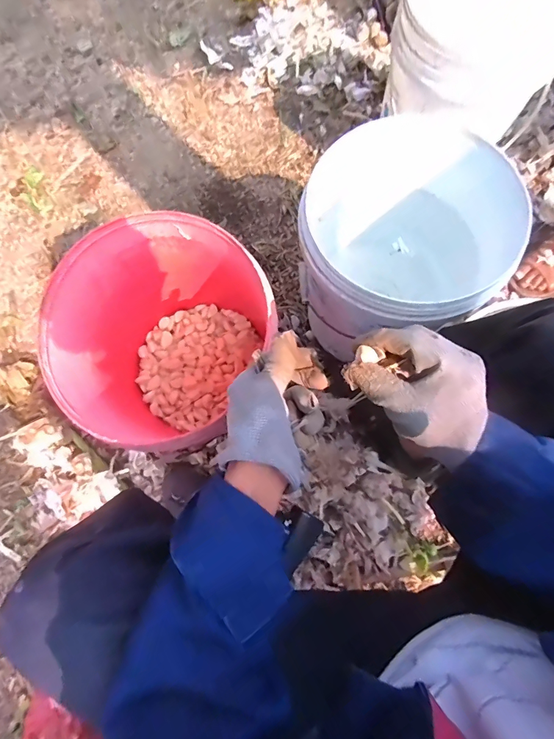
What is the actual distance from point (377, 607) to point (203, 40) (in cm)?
138.5

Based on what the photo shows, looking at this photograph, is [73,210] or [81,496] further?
[73,210]

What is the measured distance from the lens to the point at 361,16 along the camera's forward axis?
1.072 metres

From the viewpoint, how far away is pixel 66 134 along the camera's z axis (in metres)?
0.989

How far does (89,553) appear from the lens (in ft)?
1.103

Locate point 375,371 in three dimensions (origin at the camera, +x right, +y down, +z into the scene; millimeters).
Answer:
(83, 2, 319)

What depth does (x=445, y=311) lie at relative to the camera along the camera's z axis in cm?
48.9

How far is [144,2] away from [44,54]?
327mm

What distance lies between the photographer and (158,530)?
385 mm

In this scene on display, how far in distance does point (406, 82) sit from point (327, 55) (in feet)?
1.574

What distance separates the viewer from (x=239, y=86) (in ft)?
3.388

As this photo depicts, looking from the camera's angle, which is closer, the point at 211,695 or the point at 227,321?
the point at 211,695

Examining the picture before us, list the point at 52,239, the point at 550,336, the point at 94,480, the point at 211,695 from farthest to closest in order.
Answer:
1. the point at 52,239
2. the point at 94,480
3. the point at 550,336
4. the point at 211,695

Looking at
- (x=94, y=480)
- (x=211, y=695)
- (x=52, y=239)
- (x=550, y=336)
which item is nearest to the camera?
(x=211, y=695)

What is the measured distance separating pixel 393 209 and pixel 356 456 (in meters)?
0.469

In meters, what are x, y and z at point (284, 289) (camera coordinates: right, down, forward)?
(0.018, -0.189, 0.896)

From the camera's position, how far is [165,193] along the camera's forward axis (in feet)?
3.099

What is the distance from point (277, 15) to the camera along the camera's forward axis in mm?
1069

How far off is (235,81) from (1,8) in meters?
0.752

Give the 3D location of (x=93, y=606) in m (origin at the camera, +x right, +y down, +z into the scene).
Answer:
(-0.151, 0.194, 0.309)

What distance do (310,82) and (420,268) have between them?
68.5 cm

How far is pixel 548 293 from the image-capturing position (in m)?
0.876
